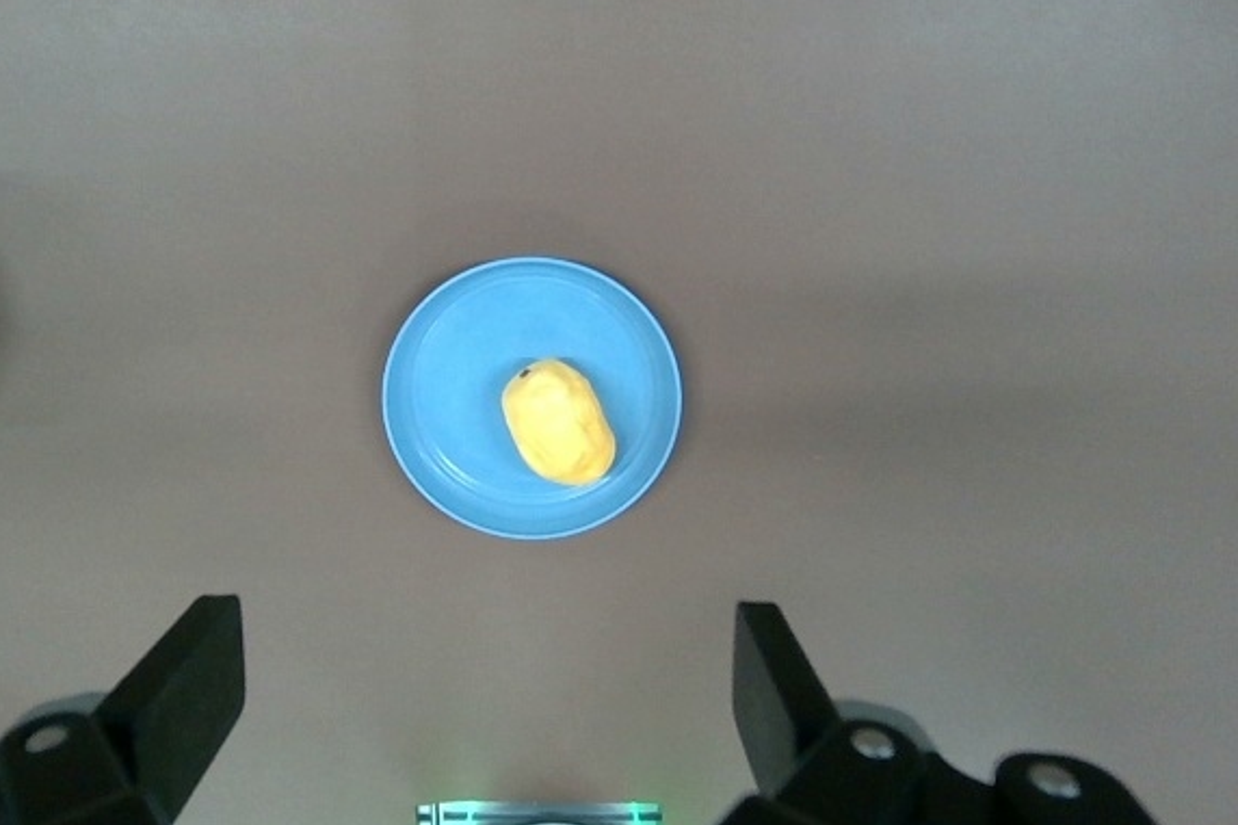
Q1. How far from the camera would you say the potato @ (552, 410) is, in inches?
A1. 20.8 in.

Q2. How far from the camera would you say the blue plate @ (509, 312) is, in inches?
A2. 21.8 in.

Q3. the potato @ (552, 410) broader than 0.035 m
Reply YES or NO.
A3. YES.

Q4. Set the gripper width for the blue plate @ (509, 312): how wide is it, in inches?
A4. 7.8 in.

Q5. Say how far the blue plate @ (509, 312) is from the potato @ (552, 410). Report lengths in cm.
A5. 7.2 cm.

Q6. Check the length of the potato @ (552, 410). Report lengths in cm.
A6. 8.6 cm.

